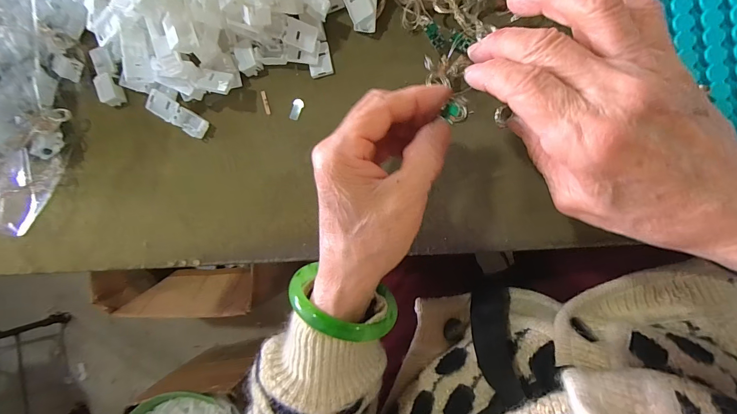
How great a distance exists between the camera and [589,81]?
0.15 m

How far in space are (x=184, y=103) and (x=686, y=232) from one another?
0.36m

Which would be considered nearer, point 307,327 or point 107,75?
point 307,327

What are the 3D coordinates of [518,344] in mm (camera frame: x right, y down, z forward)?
(120, 110, 274)

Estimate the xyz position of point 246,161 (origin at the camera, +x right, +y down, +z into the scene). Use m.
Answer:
(-0.107, -0.040, 0.300)

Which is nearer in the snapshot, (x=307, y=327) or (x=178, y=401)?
(x=307, y=327)

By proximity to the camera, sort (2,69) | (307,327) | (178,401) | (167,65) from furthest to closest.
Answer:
(178,401) > (2,69) > (167,65) > (307,327)

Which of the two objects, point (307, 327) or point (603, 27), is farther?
point (307, 327)

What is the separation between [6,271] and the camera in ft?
1.12

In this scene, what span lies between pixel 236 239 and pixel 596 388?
273 millimetres

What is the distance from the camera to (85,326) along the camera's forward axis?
1.20 meters

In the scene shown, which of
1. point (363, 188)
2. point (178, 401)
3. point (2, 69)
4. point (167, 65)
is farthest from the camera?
point (178, 401)

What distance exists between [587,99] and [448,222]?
0.14 m

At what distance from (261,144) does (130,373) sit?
4.264 ft

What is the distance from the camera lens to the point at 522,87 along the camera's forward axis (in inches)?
6.24

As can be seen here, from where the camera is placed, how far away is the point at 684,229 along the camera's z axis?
150 millimetres

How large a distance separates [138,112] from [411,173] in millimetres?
283

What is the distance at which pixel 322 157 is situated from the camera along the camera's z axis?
0.18 metres

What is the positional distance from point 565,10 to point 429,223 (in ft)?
0.52

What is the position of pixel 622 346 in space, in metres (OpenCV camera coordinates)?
(0.187, 0.103, 0.252)

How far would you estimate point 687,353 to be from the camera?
250 millimetres

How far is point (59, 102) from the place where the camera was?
0.32 meters

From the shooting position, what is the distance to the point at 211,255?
30.6cm
